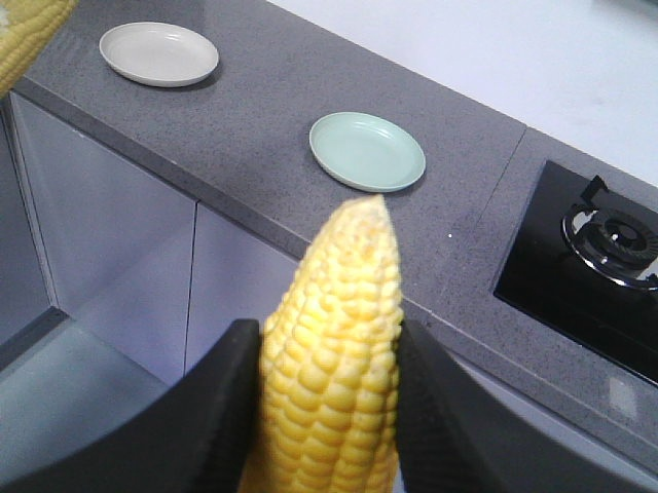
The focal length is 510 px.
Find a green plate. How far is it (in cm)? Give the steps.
Location: (362, 149)
Edges: (310, 130), (422, 174)
Size in pixels = √((422 − 310)² + (174 − 130)²) = 120 px
True size ≈ 19.6 cm
Depth = focal length × true size ÷ size in pixels = 510 × 19.6 ÷ 120 = 83.3 cm
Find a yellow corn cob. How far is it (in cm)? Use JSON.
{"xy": [325, 437], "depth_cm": 10.8}
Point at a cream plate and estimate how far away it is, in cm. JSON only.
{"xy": [154, 53], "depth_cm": 91.0}
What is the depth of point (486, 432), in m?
0.073
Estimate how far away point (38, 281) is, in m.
1.262
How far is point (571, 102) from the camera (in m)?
1.006
